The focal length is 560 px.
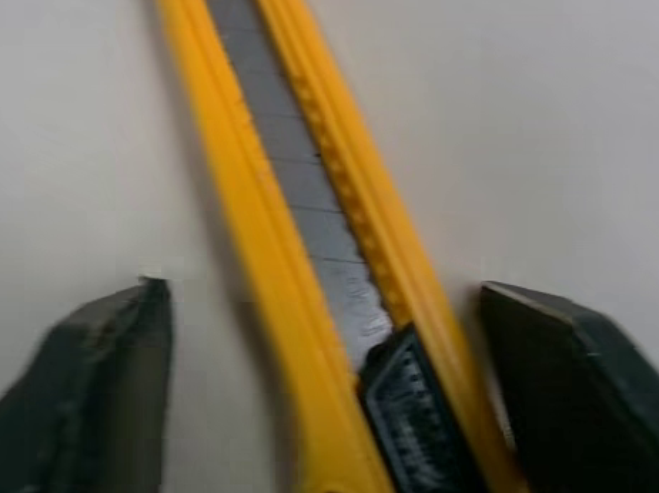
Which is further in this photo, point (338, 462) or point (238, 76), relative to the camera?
point (238, 76)

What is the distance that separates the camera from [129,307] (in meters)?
0.079

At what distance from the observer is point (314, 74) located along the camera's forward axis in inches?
4.36

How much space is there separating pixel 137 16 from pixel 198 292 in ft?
0.226

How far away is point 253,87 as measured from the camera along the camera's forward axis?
11.2 cm

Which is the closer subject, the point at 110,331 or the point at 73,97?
the point at 110,331

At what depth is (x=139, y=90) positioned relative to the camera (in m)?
0.124

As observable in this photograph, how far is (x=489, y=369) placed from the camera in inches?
3.85

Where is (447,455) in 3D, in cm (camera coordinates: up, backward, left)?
(-3.2, -8.5, -1.8)

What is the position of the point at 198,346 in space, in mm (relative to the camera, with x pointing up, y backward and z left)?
(-19, -105, 25)

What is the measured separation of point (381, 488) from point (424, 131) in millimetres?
74

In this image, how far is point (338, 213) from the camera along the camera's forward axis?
0.102 meters

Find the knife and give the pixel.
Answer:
(283, 165)

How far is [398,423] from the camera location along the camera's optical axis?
0.086 meters

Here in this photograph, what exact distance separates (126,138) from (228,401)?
61 mm

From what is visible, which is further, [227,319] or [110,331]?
[227,319]

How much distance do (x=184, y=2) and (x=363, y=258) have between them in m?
0.066

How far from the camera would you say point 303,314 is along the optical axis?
3.63 inches
